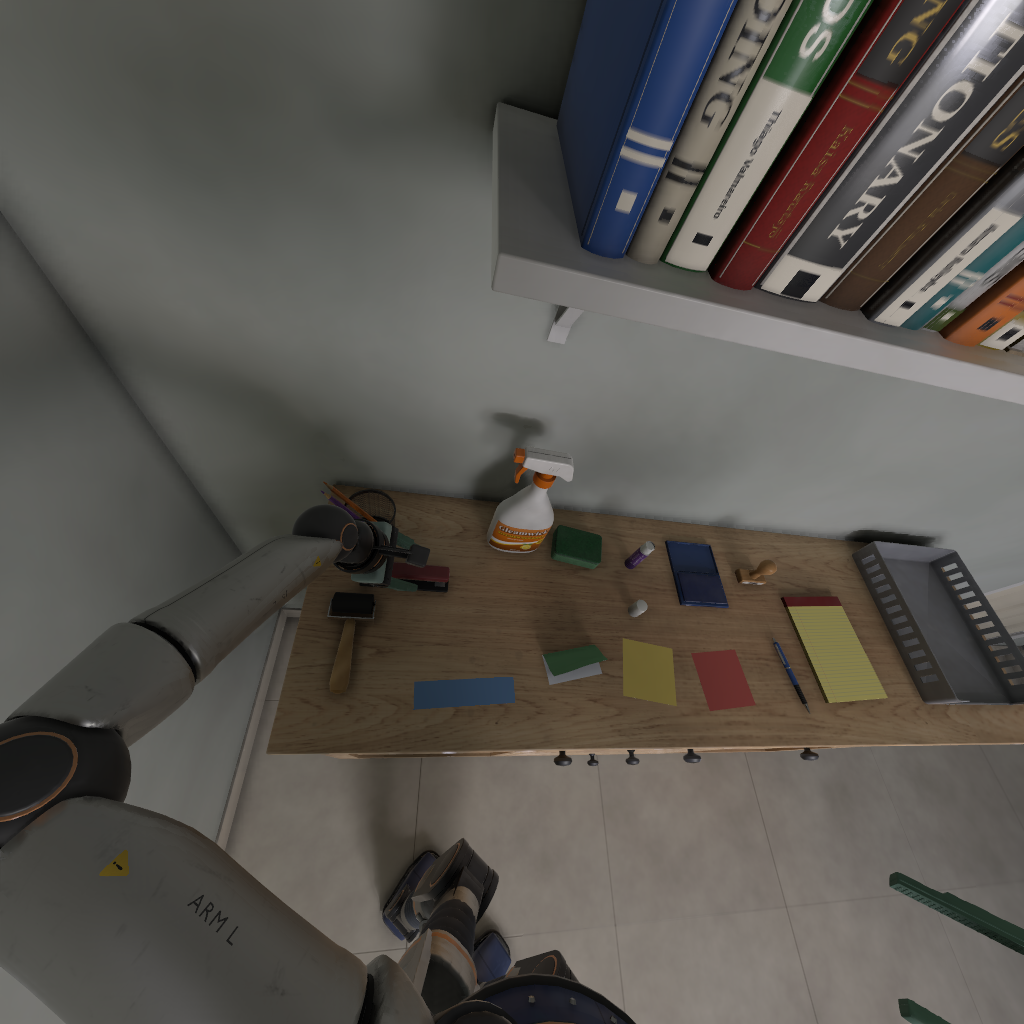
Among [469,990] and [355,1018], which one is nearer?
[355,1018]

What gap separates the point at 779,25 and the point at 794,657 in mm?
944

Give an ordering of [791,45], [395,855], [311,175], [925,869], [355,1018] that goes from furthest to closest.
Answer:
[925,869]
[395,855]
[311,175]
[355,1018]
[791,45]

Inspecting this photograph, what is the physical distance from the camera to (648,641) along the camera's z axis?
78.5cm

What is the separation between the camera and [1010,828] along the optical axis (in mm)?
1672

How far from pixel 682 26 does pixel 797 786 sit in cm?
210.3

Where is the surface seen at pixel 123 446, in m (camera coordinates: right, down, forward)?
(-0.564, -0.095, 0.608)

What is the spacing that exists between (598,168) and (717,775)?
6.094 ft

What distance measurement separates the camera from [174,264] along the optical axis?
1.498 feet

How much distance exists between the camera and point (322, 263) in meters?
0.459

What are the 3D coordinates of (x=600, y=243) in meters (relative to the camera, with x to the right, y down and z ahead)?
(0.051, -0.155, 0.243)

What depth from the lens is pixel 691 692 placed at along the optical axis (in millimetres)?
753

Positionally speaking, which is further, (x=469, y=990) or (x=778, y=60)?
(x=469, y=990)

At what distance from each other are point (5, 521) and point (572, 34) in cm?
70.8

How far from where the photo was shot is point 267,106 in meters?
0.350

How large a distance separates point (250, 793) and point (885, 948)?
2060 mm

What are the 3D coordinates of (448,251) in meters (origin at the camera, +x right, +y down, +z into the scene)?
(-0.068, -0.280, 0.451)

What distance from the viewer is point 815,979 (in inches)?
50.29

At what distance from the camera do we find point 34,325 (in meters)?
0.457

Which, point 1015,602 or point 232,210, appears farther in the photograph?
point 1015,602

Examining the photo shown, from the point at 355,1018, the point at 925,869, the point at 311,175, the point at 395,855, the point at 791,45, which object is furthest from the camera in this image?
the point at 925,869

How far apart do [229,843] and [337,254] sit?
4.848 feet

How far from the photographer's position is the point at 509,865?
1.250 m
